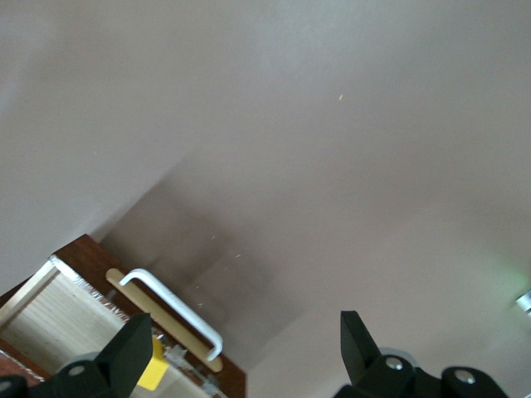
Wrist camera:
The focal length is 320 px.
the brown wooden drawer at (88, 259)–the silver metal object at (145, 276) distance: 75 millimeters
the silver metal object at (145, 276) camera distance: 413 millimeters
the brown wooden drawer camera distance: 405 millimeters
